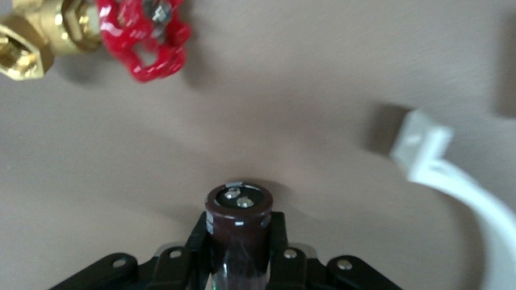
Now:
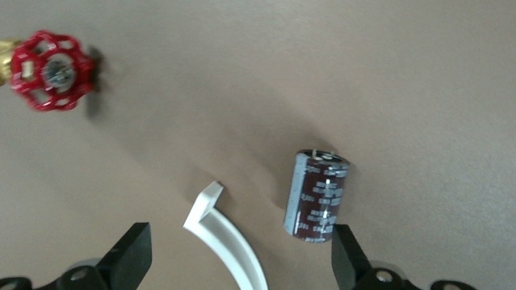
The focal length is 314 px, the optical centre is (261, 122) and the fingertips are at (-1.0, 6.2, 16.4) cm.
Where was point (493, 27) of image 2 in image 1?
out of view
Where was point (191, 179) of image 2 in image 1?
[374, 123]
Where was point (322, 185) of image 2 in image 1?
out of view
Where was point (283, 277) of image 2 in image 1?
out of view
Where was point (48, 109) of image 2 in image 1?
[152, 76]
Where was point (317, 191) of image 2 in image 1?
out of view
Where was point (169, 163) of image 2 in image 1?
[336, 111]
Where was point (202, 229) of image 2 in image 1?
[440, 177]
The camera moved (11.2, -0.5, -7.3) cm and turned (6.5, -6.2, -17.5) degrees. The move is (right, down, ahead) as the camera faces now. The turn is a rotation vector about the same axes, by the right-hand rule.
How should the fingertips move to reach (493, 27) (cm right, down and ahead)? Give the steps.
Match in image 1: out of view, so can't triangulate
Depth: about 16.6 cm
Right of the camera: about 12.5 cm
Down from the camera: about -5.1 cm
Offset = (right, down, depth) - fingertips = (12.5, -5.1, 16.6) - (-1.0, 6.2, 16.4) = (13.5, -11.3, 0.2) cm
If I closed now, would that point be between the fingertips? no
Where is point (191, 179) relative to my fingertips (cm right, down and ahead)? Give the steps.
Match in image 1: (374, 123)
Lens distortion: small
With the camera's turn undone = (374, 123) rotated by (-6.5, 6.2, 17.5) degrees = (404, 201)
Shift in x = 404 - 191 = 213 px
Pixels from centre = 404 - 261 = 143 px
Depth = (focal length * move right - pixels from centre * move ahead) / shift = (314 * 11.2 - 143 * (-7.3)) / 213 = (3516.8 - (-1043.9)) / 213 = 4560.7 / 213 = 21.4 cm
Right of the camera = (x - centre x) * depth / focal length = (191 - 261) * 21.4 / 314 = -4.8 cm
Down from the camera = (y - centre y) * depth / focal length = (179 - 122) * 21.4 / 314 = 3.9 cm
Offset = (right, down, depth) - fingertips = (-4.8, 3.9, 21.4) - (-1.0, 6.2, 16.4) = (-3.8, -2.3, 5.0) cm
If I closed now, would that point be between the fingertips? no
